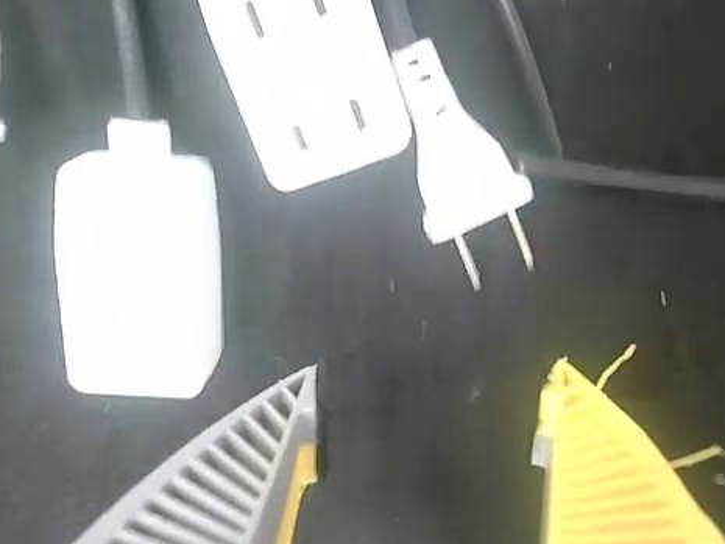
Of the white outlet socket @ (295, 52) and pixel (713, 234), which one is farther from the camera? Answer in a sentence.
The more distant is pixel (713, 234).
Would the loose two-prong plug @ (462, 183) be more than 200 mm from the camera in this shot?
no
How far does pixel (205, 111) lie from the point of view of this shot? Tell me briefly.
Close to 150 mm.
